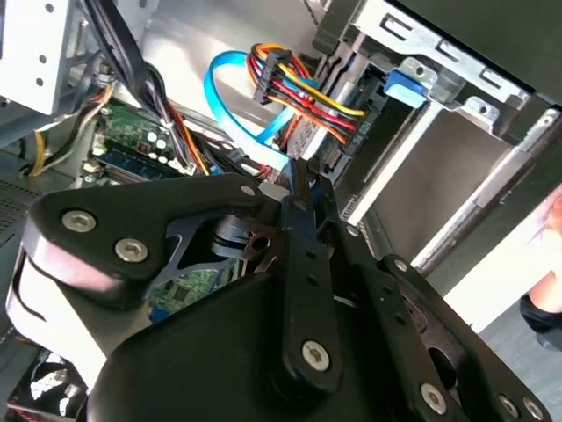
**Question:** What is the depth value of the point at (453, 36)?
**Answer:** 0.127m

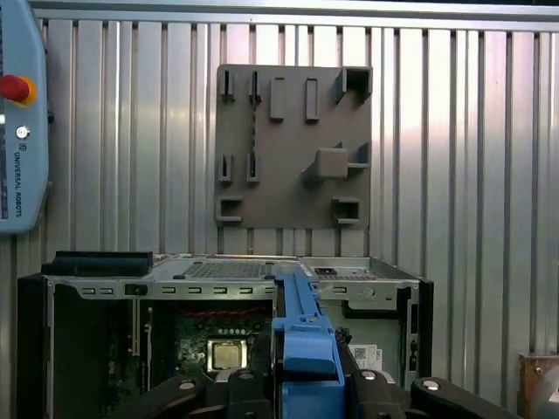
**Question:** What is the depth value of the point at (58, 322)?
**Answer:** 0.306m

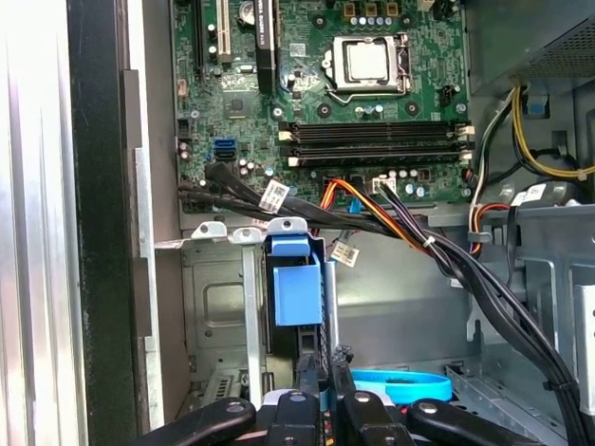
**Question:** What is the depth value of the metal drive cage @ (219, 306)?
**Answer:** 0.316m

